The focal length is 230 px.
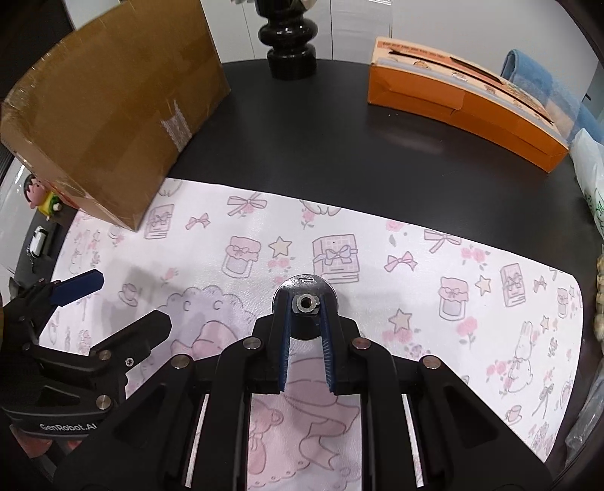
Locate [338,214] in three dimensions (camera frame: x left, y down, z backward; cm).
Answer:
(-3.2, -2.1, -20.4)

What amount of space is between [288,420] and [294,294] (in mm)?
110

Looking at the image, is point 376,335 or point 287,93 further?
point 287,93

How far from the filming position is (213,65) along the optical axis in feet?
0.820

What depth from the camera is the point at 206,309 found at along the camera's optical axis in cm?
18.0

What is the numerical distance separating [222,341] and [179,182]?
0.611 ft

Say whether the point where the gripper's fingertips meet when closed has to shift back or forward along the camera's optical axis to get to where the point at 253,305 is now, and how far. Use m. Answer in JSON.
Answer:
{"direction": "forward", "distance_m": 0.049}

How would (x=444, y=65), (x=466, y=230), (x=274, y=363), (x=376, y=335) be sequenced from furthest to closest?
1. (x=444, y=65)
2. (x=466, y=230)
3. (x=376, y=335)
4. (x=274, y=363)

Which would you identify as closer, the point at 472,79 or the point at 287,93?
the point at 472,79

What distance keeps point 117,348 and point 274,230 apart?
0.156 m

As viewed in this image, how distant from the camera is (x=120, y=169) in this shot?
174 millimetres

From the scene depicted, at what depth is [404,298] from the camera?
169 mm

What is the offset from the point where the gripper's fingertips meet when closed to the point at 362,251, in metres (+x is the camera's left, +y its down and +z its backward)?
(-0.049, -0.026, -0.059)

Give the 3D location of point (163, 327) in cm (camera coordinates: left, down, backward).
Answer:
(7.6, 4.8, -10.4)

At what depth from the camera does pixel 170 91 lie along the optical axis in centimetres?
19.9

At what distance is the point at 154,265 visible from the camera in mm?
201

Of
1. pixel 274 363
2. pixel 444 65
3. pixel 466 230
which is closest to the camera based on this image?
pixel 274 363

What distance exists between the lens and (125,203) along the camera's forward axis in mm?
192

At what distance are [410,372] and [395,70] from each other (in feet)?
0.972

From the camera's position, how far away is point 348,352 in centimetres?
7.3

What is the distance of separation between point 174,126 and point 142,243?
14.5 cm

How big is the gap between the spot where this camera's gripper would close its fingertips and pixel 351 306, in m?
0.058

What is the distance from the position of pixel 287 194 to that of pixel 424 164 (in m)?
0.153

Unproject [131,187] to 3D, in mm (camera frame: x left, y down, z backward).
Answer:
(184, -55, -195)

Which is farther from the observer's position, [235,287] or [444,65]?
[444,65]

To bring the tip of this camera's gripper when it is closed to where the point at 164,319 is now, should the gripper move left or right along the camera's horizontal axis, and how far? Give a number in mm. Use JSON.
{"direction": "left", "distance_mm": 77}

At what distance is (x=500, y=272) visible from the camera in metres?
0.164
